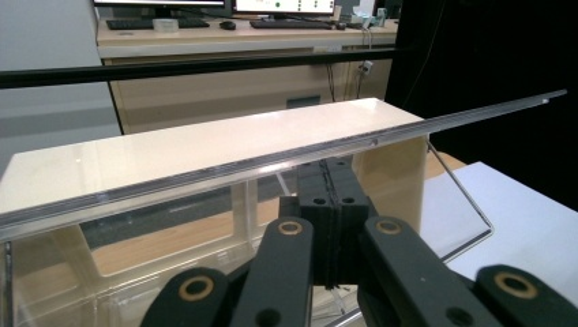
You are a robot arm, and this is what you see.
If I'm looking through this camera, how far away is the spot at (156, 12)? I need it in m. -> 1.459
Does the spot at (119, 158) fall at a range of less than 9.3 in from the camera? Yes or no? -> Yes
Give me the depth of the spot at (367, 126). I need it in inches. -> 8.8
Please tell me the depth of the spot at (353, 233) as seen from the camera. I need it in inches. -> 3.3
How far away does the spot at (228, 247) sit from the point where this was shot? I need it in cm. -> 27.0
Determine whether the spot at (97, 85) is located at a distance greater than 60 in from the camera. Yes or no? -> No
